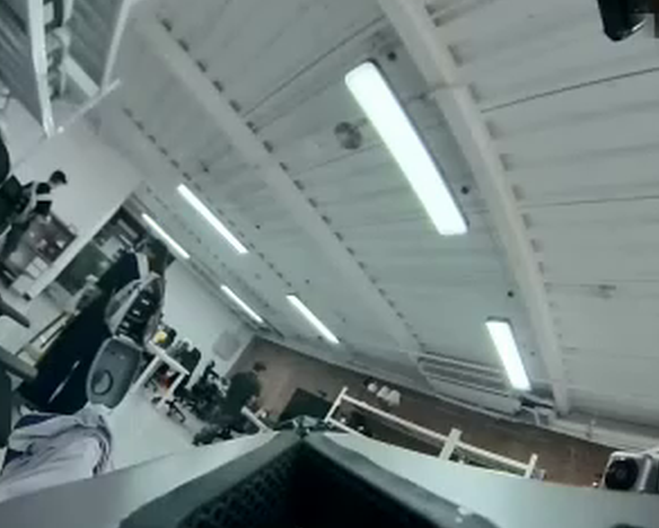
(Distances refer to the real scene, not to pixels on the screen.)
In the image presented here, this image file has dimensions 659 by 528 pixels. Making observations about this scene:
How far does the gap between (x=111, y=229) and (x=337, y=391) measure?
4.58 m

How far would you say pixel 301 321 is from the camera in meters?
5.37

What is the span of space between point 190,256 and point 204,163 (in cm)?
137.3

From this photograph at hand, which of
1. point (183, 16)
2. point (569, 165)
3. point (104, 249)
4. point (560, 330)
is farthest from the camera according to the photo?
point (104, 249)

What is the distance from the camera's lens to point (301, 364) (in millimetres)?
5469

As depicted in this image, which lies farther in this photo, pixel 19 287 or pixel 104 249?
pixel 104 249

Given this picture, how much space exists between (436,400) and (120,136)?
613.8 cm

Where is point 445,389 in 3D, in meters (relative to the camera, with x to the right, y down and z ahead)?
(1.718, 1.824, 4.750)

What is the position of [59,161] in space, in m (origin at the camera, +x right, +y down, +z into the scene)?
(-4.074, -1.597, 4.174)

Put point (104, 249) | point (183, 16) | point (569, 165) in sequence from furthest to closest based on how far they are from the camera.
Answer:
point (104, 249), point (183, 16), point (569, 165)

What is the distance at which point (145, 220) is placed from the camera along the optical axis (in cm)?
503.6

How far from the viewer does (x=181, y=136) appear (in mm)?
3868

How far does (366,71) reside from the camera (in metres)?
1.65

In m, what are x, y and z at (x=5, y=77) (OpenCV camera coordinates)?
(-1.735, -1.036, 1.248)

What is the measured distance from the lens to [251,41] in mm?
2307

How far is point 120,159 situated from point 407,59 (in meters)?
4.80

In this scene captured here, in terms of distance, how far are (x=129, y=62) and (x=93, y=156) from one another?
206.9 centimetres

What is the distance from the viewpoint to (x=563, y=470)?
3.35 metres

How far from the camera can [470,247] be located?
2.81 metres

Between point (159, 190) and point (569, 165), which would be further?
point (159, 190)

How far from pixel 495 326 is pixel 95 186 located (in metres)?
5.61

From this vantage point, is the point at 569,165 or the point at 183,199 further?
the point at 183,199

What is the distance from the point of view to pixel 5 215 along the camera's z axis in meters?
1.90
